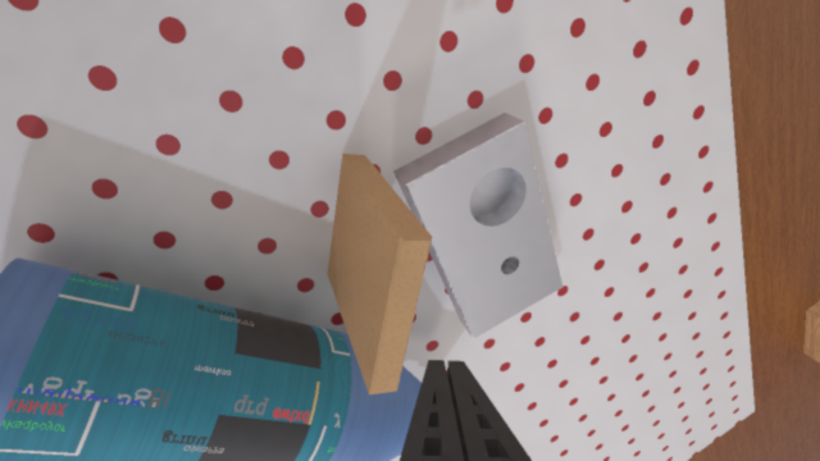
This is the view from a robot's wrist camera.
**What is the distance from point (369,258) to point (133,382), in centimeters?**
7.8 centimetres.

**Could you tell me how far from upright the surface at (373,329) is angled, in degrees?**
0 degrees.

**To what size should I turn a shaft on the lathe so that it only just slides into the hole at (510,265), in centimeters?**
1.0 centimetres.

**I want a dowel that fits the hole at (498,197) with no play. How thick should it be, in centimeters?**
2.8 centimetres.

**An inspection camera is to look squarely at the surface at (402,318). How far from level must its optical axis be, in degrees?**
90 degrees.

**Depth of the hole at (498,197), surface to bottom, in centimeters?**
1.1 centimetres.

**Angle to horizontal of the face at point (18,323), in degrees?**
61 degrees.

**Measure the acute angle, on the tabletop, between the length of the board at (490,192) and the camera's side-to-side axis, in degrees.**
68 degrees.

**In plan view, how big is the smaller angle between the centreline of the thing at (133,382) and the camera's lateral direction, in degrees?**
31 degrees.

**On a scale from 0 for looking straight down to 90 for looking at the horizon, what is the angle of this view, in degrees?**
34 degrees.

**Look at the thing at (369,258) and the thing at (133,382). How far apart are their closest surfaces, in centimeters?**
1.4 centimetres.

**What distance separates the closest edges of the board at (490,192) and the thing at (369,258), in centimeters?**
1.3 centimetres.

